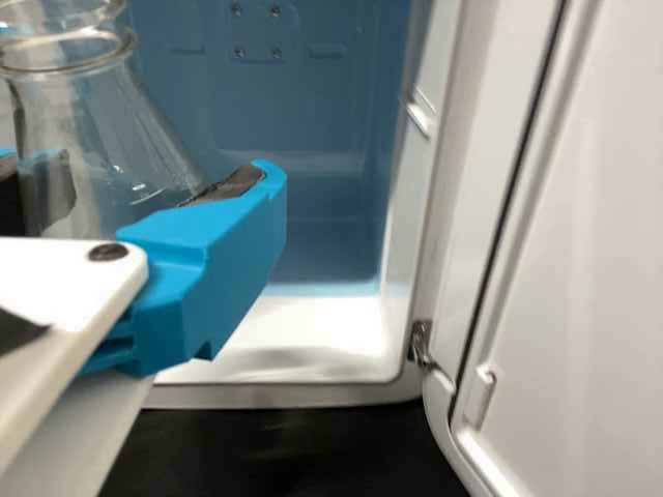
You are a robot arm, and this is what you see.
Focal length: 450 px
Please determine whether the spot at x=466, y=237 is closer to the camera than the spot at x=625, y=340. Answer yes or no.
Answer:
No.
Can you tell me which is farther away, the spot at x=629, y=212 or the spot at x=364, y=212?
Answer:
The spot at x=364, y=212.
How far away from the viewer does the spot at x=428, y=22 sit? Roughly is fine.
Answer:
217 mm.
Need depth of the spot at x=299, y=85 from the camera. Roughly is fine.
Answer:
393 mm.
